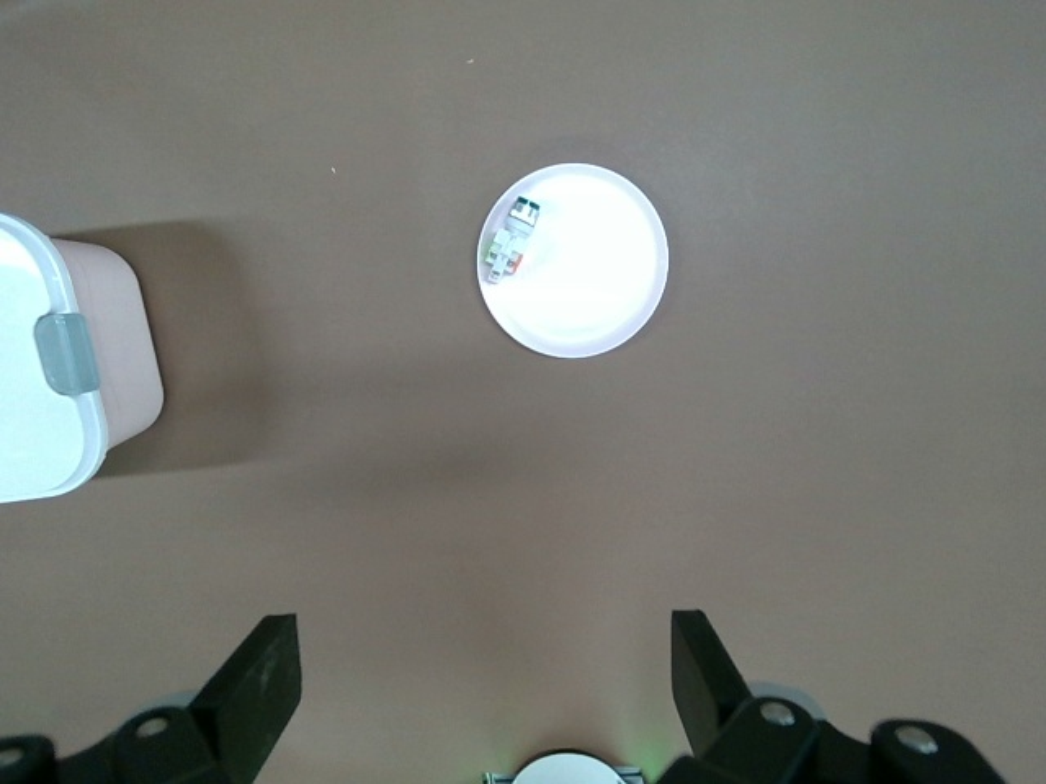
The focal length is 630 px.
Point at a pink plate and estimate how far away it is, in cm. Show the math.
Pixel: (605, 301)
Endpoints: (572, 164), (572, 358)
Apparent size = 358 - 164 = 194 px
Physical size ≈ 18.6 cm
Distance from the camera = focal length · physical size / apparent size = 630 · 18.6 / 194 = 60.4 cm
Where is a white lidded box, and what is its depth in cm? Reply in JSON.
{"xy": [35, 376], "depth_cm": 50.9}
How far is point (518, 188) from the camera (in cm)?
60.2
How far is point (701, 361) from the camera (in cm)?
63.9
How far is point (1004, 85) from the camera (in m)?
0.576
